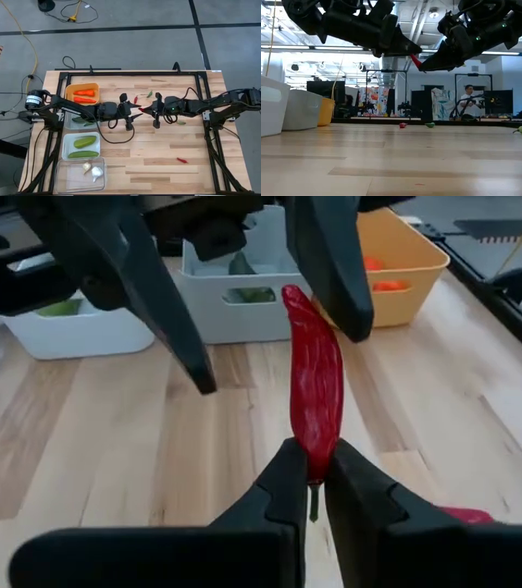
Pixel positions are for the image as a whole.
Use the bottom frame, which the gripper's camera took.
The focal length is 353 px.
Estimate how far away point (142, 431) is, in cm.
29.3
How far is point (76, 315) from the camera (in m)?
0.316
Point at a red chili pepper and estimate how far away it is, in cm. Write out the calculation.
Location: (317, 401)
Edges: (290, 403), (342, 400)
Size in pixels = √((342 − 290)² + (403 − 400)²) = 52 px
True size ≈ 1.5 cm
Distance = focal length × true size / size in pixels = 353 × 1.5 / 52 = 10.2 cm
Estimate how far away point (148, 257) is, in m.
0.089
